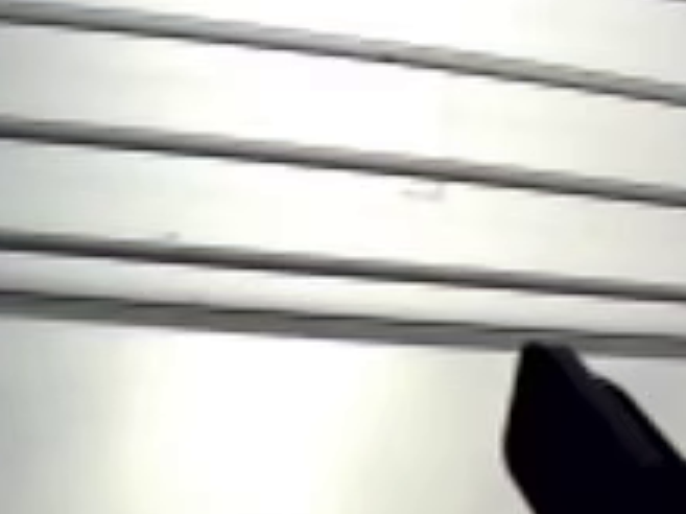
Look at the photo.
Q: How far away from the viewer does point (349, 14) sit (cm)?
A: 51.1 cm
Q: What's the range from the camera to point (628, 145) (cm)?
A: 57.2 cm
Q: Is point (183, 308) nearer than 100 cm to the camera or not?
A: yes
Q: Let me know the depth of point (14, 305). Give it in cm.
A: 51.1 cm
Q: I'm checking: point (92, 509) further than 40 cm from the camera?
A: yes
Q: depth from camera for point (95, 271)
Give it in cm.
A: 52.3 cm
